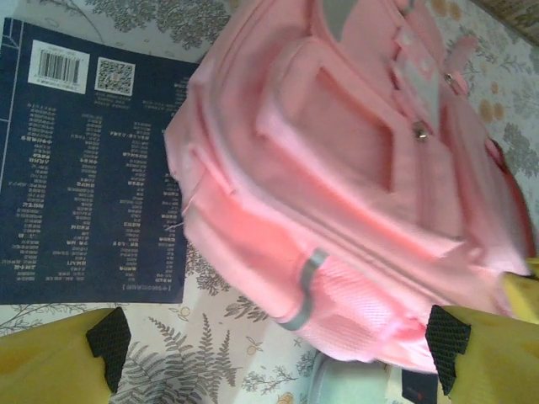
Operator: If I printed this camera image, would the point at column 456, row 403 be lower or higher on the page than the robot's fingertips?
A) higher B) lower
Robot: B)
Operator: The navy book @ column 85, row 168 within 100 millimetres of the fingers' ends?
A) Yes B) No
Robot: B)
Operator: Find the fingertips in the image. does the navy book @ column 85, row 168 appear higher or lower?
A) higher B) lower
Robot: A)
